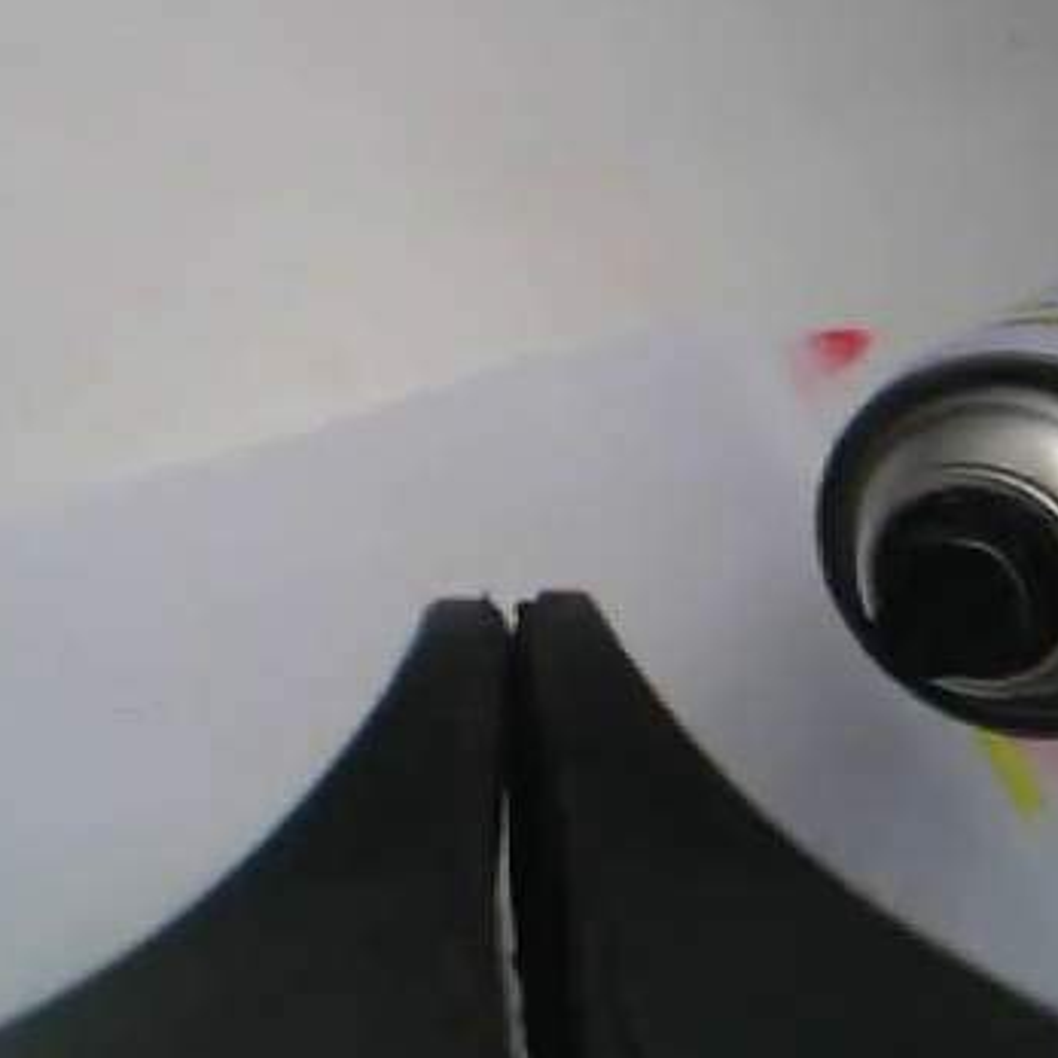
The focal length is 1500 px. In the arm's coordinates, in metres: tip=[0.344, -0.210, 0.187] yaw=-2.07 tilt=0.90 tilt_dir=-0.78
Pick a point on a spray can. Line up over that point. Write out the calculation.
Spray can: at (1041, 522)
Spot straight below the gripper: (152, 1012)
Offset right in the image ~ 0.100 m
Offset up in the image ~ 0.056 m
Image right, in the arm's axes = (cos(yaw), sin(yaw)) = (cos(-2.07), sin(-2.07)) = (-0.479, -0.878)
Image up, in the arm's axes = (-sin(yaw), cos(yaw)) = (0.878, -0.479)
Move = offset right * image right + offset up * image up = 0.100 * (-0.479, -0.878) + 0.056 * (0.878, -0.479) = (0.001, -0.115) m
Target = tip + move = (0.344, -0.210) + (0.001, -0.115) = (0.345, -0.325) m
Distance to move = sqrt(0.001**2 + (-0.115)**2) = 0.115 m
Lined up already (within 0.02 m)? 0.115 >= 0.02, so no
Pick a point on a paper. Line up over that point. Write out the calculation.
Paper: at (138, 708)
Spot straight below the gripper: (152, 1012)
Offset right in the image ~ -0.009 m
Offset up in the image ~ 0.061 m
Image right, in the arm's axes = (cos(yaw), sin(yaw)) = (cos(-2.07), sin(-2.07)) = (-0.479, -0.878)
Image up, in the arm's axes = (-sin(yaw), cos(yaw)) = (0.878, -0.479)
Move = offset right * image right + offset up * image up = -0.009 * (-0.479, -0.878) + 0.061 * (0.878, -0.479) = (0.058, -0.021) m
Target = tip + move = (0.344, -0.210) + (0.058, -0.021) = (0.402, -0.231) m
Distance to move = sqrt(0.058**2 + (-0.021)**2) = 0.062 m
Lined up already (within 0.02 m)? 0.062 >= 0.02, so no
